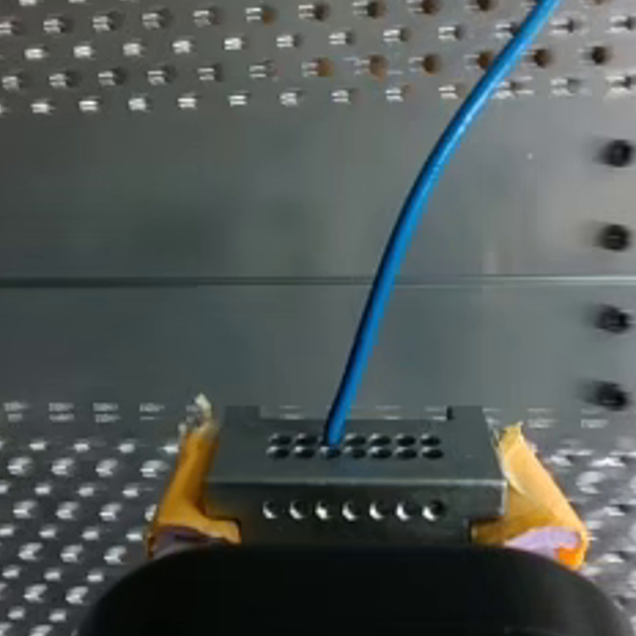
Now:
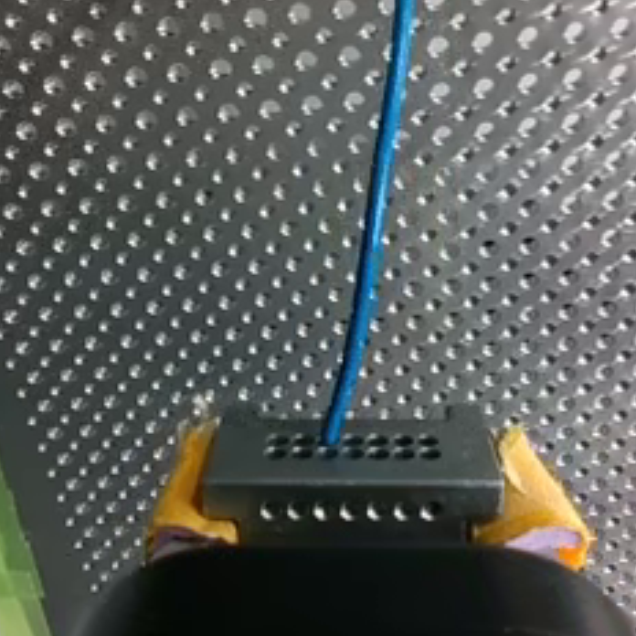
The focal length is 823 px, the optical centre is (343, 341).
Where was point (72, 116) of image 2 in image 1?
out of view
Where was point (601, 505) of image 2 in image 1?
out of view
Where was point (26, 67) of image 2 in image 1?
out of view
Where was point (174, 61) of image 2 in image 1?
out of view
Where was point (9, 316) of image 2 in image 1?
out of view
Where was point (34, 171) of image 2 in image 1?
out of view
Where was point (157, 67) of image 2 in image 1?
out of view
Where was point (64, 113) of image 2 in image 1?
out of view
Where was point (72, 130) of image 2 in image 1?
out of view
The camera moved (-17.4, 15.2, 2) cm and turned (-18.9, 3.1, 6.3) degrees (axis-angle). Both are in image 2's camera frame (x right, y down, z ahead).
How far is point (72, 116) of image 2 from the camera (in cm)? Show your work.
Same point in image 1: out of view, so can't triangulate
Estimated depth ≈ 39.6 cm
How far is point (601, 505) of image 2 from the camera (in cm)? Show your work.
Same point in image 1: out of view, so can't triangulate
Estimated depth ≈ 50.6 cm
